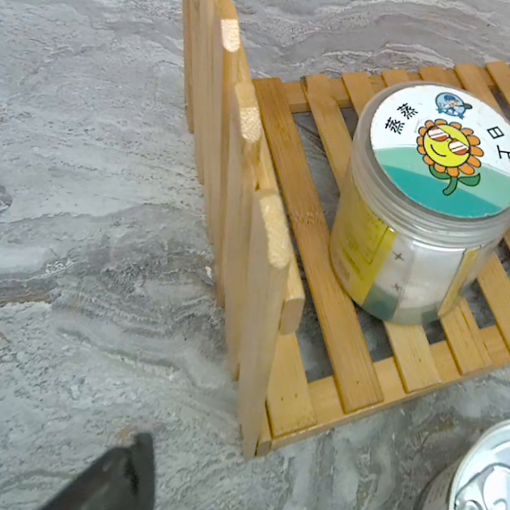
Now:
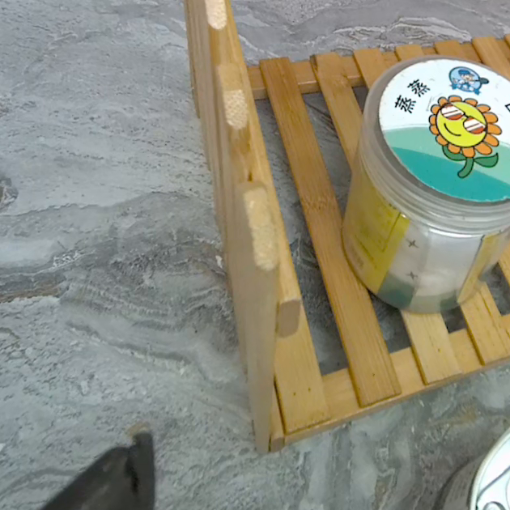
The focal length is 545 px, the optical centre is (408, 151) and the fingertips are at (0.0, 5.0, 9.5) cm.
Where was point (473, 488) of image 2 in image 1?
[452, 488]
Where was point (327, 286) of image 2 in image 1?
[314, 298]
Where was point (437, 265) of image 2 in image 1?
[421, 277]
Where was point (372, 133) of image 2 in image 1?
[363, 152]
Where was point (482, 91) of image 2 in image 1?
[466, 116]
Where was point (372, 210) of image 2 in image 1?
[361, 224]
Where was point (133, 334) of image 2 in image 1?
[123, 341]
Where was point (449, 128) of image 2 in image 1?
[435, 149]
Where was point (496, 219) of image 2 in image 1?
[478, 234]
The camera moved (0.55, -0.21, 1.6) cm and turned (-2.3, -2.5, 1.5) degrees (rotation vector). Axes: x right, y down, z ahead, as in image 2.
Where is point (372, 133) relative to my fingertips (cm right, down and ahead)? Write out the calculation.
Same point in image 1: (363, 152)
Lens distortion: small
Corrected for the turn = (363, 152) rotated by (2.3, 2.5, -1.5) degrees = (387, 131)
Shift in x = 387 - 372 = 15 px
Pixels from centre = 387 - 408 = -21 px
Depth = (focal length * move right - pixels from centre * move ahead) / shift = (545 * 0.55 - (-21) * 1.6) / 15 = (299.75 - (-33.6)) / 15 = 333.35 / 15 = 22.2 cm
Right of the camera = (x - centre x) * depth / focal length = (372 - 408) * 22.2 / 545 = -1.5 cm
Down from the camera = (y - centre y) * depth / focal length = (133 - 151) * 22.2 / 545 = -0.7 cm
Offset = (right, down, depth) - fingertips = (-1.5, -0.7, 22.2) - (0.0, 5.0, 9.5) = (-1.5, -5.7, 12.7) cm
Is that point where the fingertips would close? no
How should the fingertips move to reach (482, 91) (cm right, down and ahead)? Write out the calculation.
Same point in image 1: (466, 116)
Lens distortion: small
Corrected for the turn = (466, 116) rotated by (2.3, 2.5, -1.5) degrees = (489, 92)
Shift in x = 489 - 482 = 7 px, too small to triangulate
Depth ~ 24.0 cm
Right of the camera = (x - centre x) * depth / focal length = (482 - 408) * 24.0 / 545 = 3.3 cm
Down from the camera = (y - centre y) * depth / focal length = (91 - 151) * 24.0 / 545 = -2.6 cm
Offset = (right, down, depth) - fingertips = (3.3, -2.6, 24.0) - (0.0, 5.0, 9.5) = (3.3, -7.6, 14.5) cm
Is that point where the fingertips would close? no
